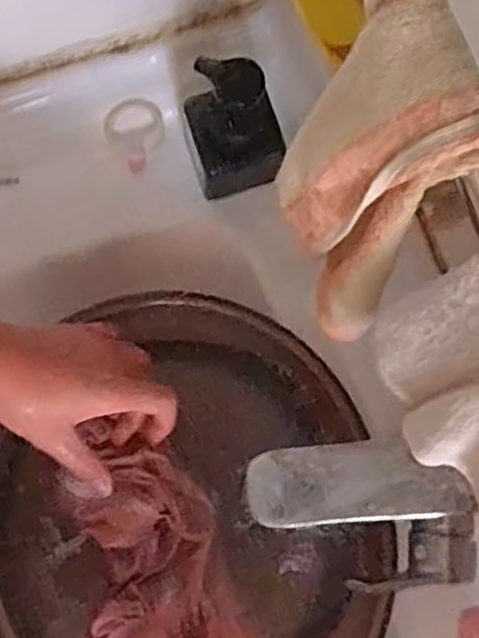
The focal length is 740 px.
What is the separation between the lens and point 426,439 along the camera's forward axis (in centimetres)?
34.6

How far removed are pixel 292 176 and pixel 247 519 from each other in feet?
0.936

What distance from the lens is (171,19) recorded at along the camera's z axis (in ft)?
1.986

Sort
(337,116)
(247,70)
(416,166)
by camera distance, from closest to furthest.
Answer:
(416,166)
(337,116)
(247,70)

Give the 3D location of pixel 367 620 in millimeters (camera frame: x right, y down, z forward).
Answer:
(94, 224, 549)

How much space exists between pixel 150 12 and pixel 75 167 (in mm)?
138

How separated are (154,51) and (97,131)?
0.081m

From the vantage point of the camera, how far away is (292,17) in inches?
24.35

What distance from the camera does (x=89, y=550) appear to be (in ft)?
1.726

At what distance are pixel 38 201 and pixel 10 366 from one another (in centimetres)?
21.0

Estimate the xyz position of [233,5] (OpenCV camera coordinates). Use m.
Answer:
(-0.006, -0.257, 0.614)

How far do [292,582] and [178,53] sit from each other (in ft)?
1.442

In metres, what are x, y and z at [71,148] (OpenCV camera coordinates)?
(-0.144, -0.145, 0.625)

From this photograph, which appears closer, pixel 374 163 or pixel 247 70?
pixel 374 163

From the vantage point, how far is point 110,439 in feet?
1.776

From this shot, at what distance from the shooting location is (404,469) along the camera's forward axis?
1.204 feet

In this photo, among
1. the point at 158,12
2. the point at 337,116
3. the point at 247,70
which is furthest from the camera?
the point at 158,12

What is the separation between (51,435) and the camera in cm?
48.1

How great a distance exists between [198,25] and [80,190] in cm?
16.8

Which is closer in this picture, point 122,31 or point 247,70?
point 247,70

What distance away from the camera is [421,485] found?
367 mm

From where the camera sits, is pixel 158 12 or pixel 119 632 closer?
pixel 119 632

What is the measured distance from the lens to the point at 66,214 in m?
0.620
